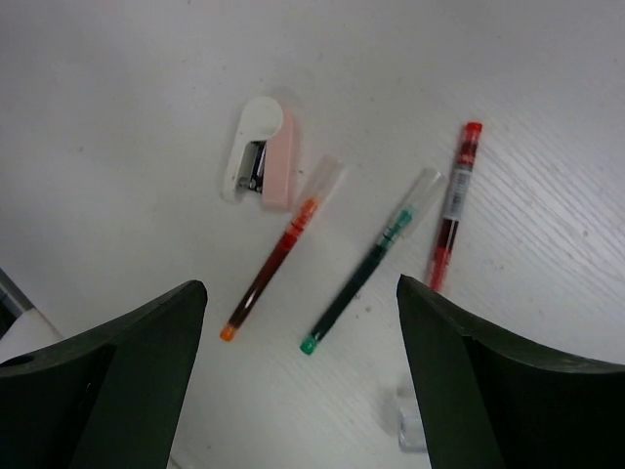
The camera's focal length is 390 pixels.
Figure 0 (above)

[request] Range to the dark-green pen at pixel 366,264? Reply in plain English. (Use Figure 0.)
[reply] Its depth is about 24.1 centimeters.
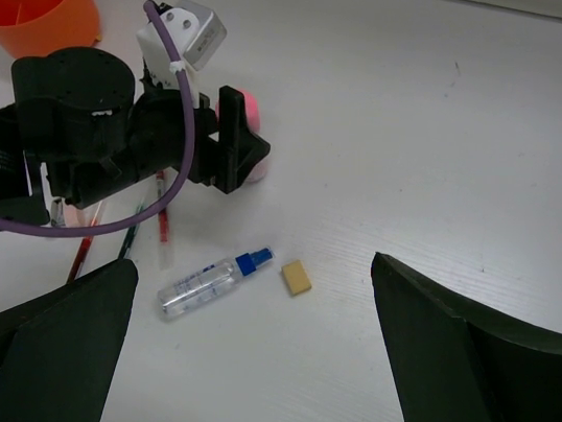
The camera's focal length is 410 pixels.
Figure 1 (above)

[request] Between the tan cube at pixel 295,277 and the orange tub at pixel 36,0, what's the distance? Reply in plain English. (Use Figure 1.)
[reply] Roughly 49.1 centimeters.
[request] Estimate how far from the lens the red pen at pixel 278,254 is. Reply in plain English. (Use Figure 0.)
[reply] That's 24.9 centimeters.
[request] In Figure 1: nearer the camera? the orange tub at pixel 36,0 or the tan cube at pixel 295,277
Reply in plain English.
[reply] Looks like the tan cube.
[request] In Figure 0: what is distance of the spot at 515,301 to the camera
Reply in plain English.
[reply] About 23.2 centimeters from the camera.
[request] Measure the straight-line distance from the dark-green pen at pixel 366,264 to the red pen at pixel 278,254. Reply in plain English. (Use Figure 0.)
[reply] Around 5.6 centimeters, point to point.
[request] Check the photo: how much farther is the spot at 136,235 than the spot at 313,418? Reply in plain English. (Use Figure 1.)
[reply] About 8.7 centimeters further away.
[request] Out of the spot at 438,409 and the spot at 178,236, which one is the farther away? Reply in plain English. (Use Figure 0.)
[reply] Probably the spot at 178,236.
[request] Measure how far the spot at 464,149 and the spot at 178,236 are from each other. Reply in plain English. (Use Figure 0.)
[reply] Estimated: 19.4 centimeters.
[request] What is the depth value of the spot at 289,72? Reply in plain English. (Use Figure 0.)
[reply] Roughly 24.6 centimeters from the viewpoint.
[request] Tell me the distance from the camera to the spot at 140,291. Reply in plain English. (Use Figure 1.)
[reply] Its depth is about 45.5 centimeters.
